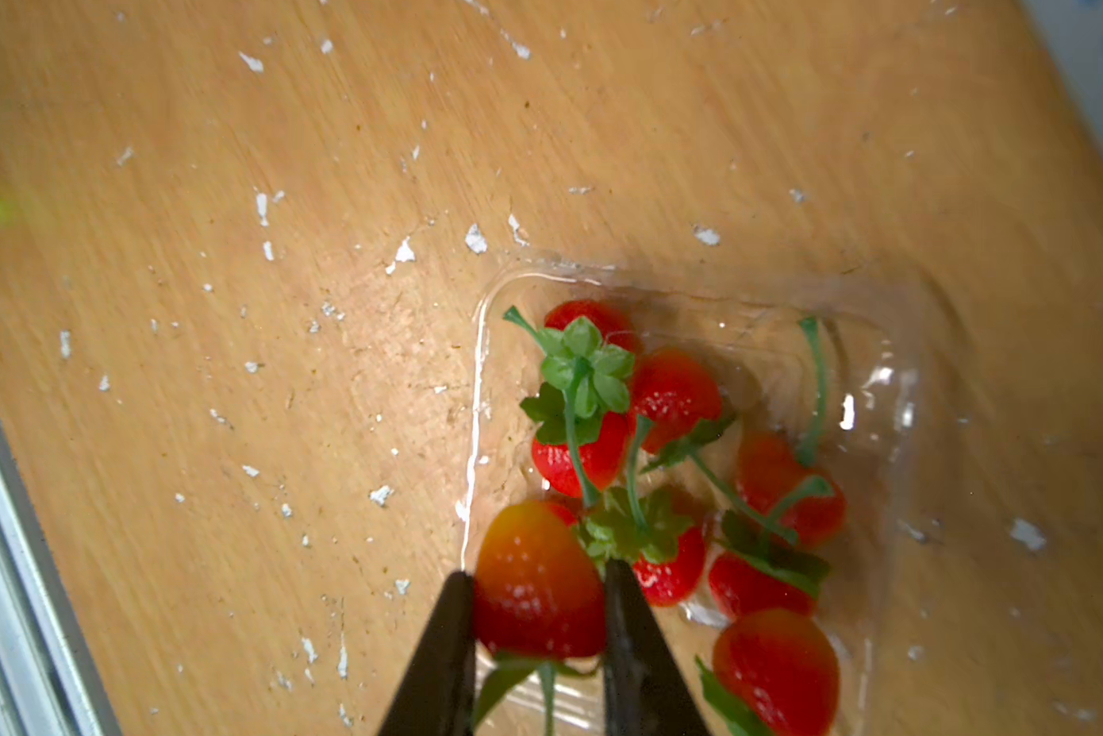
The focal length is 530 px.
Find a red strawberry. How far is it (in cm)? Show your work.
Location: (537, 615)
Edge pixels: (475, 580), (601, 580)
Apparent span = 601 - 475 = 126 px
Real span ≈ 2.0 cm
Distance = focal length · real span / apparent span = 530 · 2.0 / 126 = 8.4 cm
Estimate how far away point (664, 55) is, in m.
0.157
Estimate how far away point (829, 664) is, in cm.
12.1
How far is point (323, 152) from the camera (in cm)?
19.0
